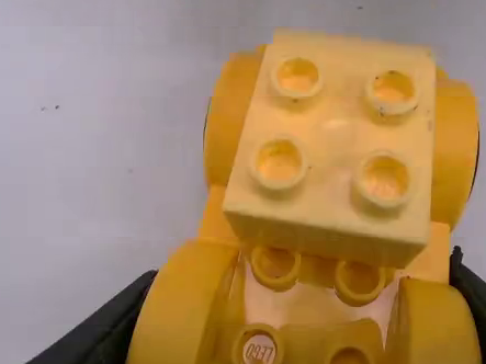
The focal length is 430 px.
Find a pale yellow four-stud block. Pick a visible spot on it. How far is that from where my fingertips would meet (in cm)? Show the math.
Where the fingertips would meet: pixel (302, 291), depth ≈ 9.5 cm
Pale yellow four-stud block: pixel (338, 144), depth ≈ 7.4 cm
Ahead = object depth - fingertip depth = 7.4 - 9.5 = -2.1 cm
Right of the fingertips ≈ 0.6 cm
Down from the fingertips ≈ -3.3 cm
Distance = sqrt(ahead^2 + right^2 + down^2) = sqrt((-2.1)^2 + 0.6^2 + (-3.3)^2) = 4.0 cm
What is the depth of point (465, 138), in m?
0.086
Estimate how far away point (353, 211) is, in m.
0.068
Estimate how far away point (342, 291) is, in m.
0.077
